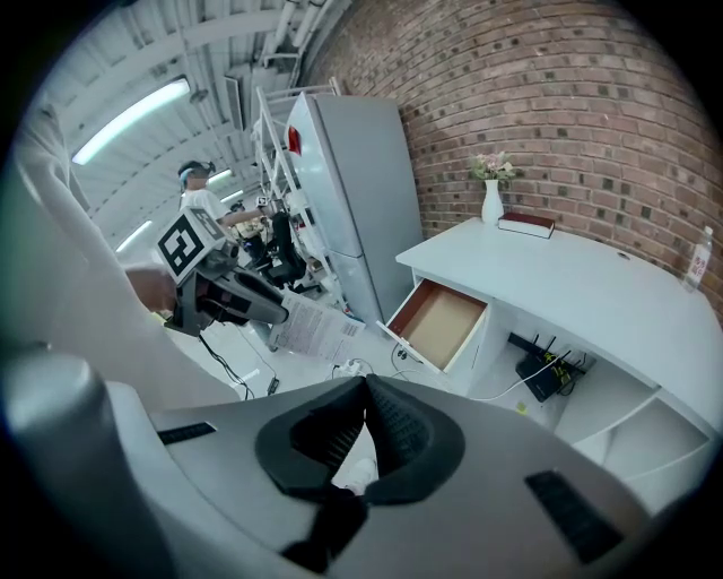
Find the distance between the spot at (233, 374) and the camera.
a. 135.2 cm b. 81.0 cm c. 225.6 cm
a.

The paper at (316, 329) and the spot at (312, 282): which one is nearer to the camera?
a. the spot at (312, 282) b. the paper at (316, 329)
b.

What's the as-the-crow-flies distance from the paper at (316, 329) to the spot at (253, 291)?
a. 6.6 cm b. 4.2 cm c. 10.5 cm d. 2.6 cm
c.

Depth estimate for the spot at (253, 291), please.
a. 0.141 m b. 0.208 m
b.

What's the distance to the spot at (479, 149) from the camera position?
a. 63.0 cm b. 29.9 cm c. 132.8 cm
a.

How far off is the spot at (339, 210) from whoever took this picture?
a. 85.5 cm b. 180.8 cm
a.

